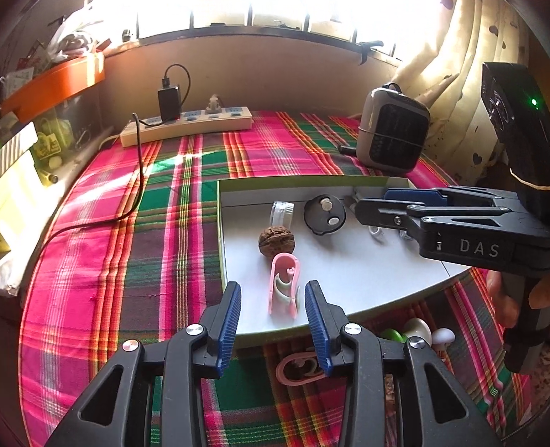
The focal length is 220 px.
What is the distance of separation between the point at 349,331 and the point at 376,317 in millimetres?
103

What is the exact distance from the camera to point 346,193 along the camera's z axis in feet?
0.812

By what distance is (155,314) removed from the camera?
0.140 metres

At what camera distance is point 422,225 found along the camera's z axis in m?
0.086

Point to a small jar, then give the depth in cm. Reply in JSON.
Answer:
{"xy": [282, 212], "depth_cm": 19.1}

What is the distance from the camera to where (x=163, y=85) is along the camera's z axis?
1.010 feet

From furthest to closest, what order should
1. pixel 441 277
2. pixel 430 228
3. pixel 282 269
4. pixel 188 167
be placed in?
pixel 188 167 > pixel 441 277 > pixel 282 269 > pixel 430 228

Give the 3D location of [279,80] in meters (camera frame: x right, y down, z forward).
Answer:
(0.013, -0.357, 0.465)

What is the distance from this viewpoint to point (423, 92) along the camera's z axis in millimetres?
426

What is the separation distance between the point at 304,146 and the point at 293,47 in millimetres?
307

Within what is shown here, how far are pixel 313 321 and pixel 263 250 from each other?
0.290 ft

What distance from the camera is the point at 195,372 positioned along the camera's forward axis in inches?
2.29

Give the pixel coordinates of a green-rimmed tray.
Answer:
(220, 217)

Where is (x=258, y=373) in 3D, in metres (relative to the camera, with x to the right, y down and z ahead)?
(-0.011, 0.100, 0.122)

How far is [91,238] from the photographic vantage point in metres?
0.178

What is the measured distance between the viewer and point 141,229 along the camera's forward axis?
19.5 cm

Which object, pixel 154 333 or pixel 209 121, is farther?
pixel 209 121

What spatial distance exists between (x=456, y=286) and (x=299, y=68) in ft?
1.811

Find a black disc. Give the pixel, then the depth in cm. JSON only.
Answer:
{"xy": [325, 214], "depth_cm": 20.7}

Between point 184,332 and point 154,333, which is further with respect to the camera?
point 154,333

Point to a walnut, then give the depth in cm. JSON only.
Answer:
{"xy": [276, 240], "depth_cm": 17.3}

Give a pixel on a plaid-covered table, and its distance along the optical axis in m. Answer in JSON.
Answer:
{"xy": [104, 245], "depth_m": 0.175}

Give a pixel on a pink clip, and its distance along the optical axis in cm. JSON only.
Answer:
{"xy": [284, 286], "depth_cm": 15.5}
